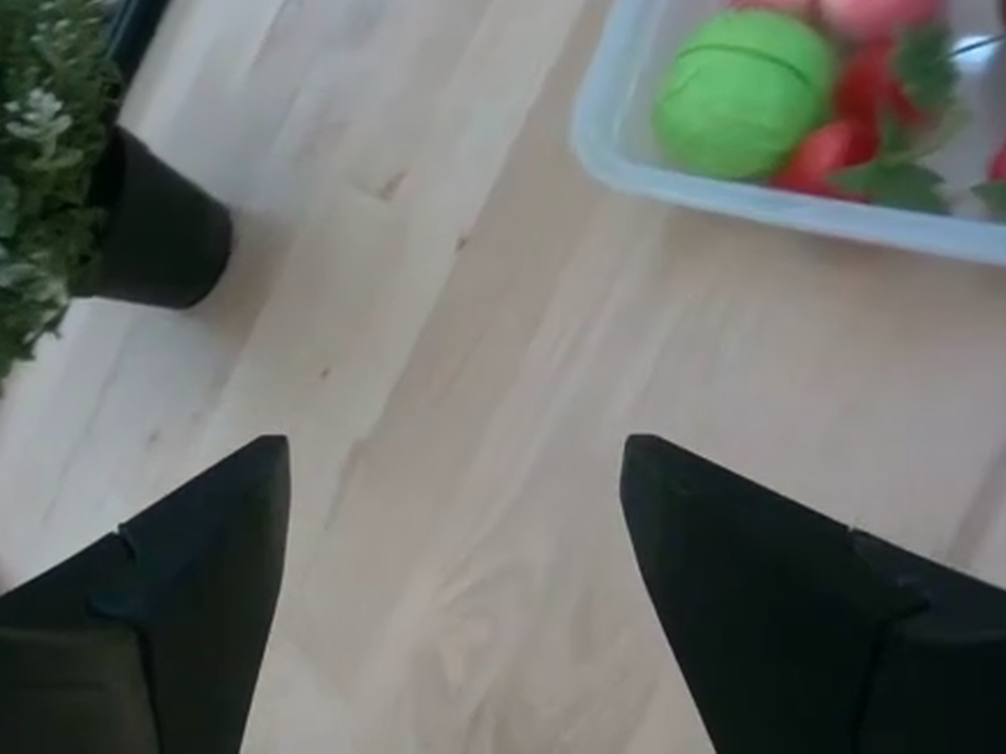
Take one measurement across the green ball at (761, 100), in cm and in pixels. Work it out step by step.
Actual size ≈ 4.4 cm
Opposite edges: (672, 71), (819, 120)
Size in the image = √((819 − 672)² + (120 − 71)²) = 155 px
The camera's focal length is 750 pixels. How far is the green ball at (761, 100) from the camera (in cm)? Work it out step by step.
Distance from the camera = focal length × actual size ÷ size in the image = 750 × 4.4 ÷ 155 = 21.3 cm
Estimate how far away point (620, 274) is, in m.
0.269
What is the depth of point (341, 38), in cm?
38.4
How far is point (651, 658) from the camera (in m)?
0.233
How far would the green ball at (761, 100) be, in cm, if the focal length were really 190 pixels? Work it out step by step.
Distance from the camera = focal length × actual size ÷ size in the image = 190 × 4.4 ÷ 155 = 5.4 cm
